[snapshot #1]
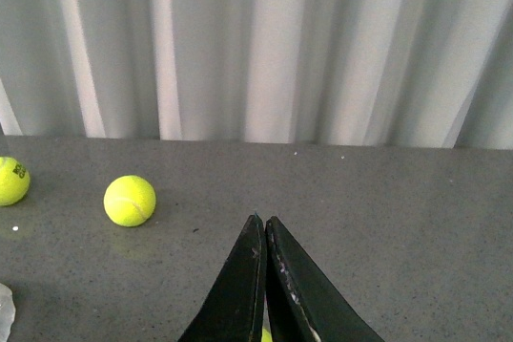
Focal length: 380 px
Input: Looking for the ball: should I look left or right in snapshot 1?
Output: left
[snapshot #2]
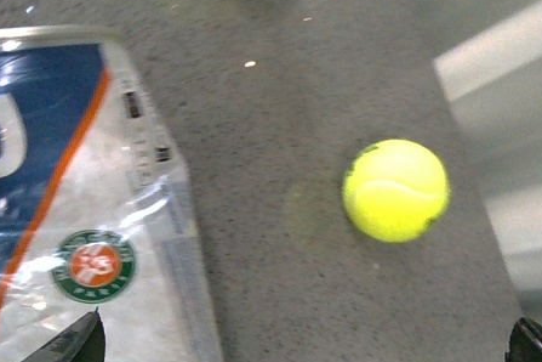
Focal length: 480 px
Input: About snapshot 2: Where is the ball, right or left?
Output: right
